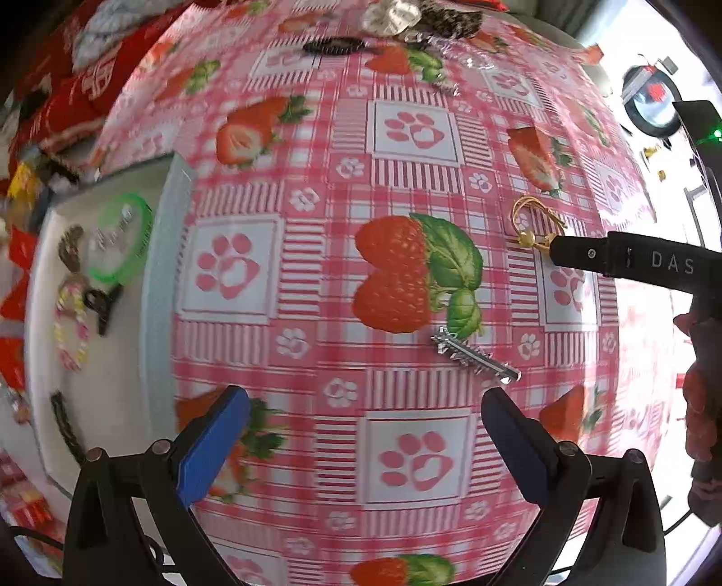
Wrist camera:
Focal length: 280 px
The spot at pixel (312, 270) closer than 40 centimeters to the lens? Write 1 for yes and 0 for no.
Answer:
1
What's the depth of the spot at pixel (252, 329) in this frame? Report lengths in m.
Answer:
Approximately 0.162 meters.
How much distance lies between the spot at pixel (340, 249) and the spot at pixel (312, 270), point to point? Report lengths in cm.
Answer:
Approximately 2.3 centimeters.
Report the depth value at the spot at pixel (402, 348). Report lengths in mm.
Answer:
Approximately 165 millimeters.
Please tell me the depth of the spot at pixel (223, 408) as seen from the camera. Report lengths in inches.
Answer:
Approximately 3.5 inches.
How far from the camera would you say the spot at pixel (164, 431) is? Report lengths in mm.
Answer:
Approximately 132 millimeters.
